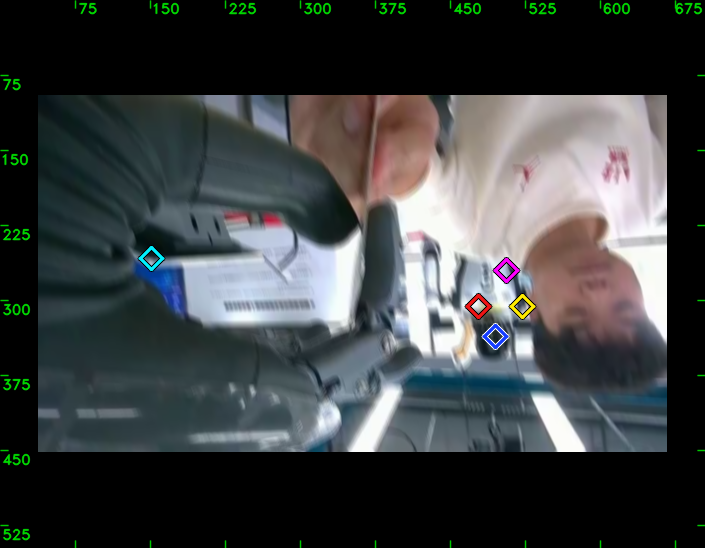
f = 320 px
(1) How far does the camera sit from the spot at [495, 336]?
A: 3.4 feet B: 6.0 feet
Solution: B
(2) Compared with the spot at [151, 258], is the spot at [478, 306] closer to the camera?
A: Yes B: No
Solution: B
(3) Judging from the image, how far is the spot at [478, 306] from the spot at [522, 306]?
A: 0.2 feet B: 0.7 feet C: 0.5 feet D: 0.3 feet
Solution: B
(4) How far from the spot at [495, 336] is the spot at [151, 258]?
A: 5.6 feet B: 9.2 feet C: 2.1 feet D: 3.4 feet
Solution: A
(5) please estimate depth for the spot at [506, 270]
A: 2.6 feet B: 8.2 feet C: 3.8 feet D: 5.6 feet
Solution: D
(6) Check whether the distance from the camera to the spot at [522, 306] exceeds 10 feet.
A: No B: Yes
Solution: A
